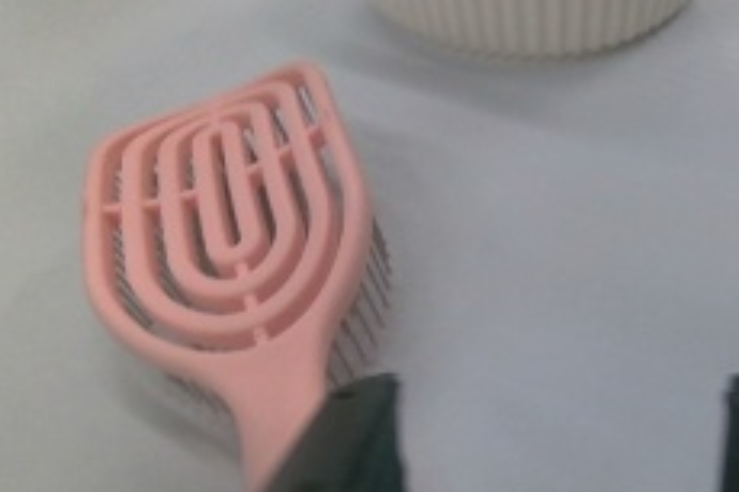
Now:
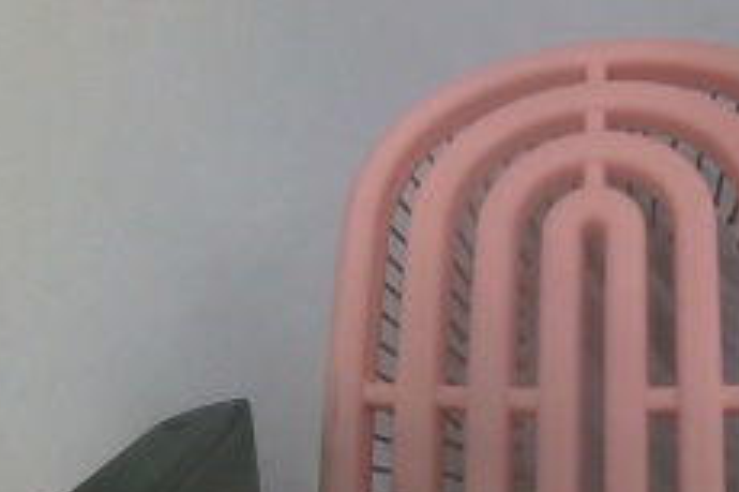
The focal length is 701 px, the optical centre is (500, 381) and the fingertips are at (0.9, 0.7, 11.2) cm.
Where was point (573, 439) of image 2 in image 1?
[214, 197]
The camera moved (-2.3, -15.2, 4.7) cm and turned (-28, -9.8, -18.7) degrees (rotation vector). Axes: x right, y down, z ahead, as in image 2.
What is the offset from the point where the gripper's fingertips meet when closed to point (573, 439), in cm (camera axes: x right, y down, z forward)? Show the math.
In image 1: (214, 197)
Lens distortion: small
Corrected for the turn = (214, 197) rotated by (28, 9.8, 18.7) degrees = (434, -334)
Parallax in y = -334 - 439 = -773 px
Pixels from centre = -334 - 381 = -715 px
Depth = (focal length * move down - pixels from centre * move ahead) / parallax = (701 * (-15.2) - (-715) * 4.7) / (-773) = (-10655.2 - (-3360.5)) / (-773) = -7294.7 / (-773) = 9.4 cm
Right of the camera = (x - centre x) * depth / focal length = (573 - 500) * 9.4 / 701 = 1.0 cm
Down from the camera = (y - centre y) * depth / focal length = (439 - 381) * 9.4 / 701 = 0.8 cm
Offset = (right, down, depth) - fingertips = (1.0, 0.8, 9.4) - (0.9, 0.7, 11.2) = (0.1, 0.1, -1.8) cm
Between the fingers? yes
